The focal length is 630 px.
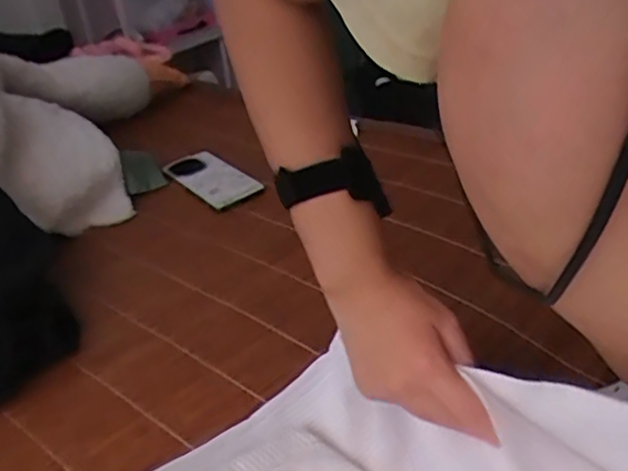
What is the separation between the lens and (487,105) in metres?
0.220

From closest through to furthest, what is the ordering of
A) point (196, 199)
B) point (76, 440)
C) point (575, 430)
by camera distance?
point (575, 430)
point (76, 440)
point (196, 199)

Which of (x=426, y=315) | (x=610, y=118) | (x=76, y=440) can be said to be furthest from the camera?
(x=76, y=440)

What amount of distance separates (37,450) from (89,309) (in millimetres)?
173

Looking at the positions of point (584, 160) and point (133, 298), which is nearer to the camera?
point (584, 160)

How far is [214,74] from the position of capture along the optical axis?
1.510m

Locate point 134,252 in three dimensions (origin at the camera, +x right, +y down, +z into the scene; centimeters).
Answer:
(-20.8, 1.9, 72.7)

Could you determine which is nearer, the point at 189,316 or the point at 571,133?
the point at 571,133

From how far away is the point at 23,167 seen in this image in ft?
2.344

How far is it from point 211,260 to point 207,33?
990 mm

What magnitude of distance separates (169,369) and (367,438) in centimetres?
19.4

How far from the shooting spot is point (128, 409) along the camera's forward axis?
0.525 metres

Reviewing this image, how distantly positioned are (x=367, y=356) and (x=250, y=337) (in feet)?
0.630

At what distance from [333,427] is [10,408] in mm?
278

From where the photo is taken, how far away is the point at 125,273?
27.36 inches

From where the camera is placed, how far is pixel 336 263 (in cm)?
42.9

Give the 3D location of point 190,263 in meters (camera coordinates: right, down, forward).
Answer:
(-0.137, 0.031, 0.697)

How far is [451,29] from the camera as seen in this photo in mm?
241

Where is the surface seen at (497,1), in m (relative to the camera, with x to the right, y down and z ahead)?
(0.062, -0.079, 0.212)

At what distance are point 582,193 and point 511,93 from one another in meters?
0.044

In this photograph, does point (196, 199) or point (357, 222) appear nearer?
point (357, 222)

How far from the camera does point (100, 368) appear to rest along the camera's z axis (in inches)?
22.31

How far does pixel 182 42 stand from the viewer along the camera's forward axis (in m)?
1.410
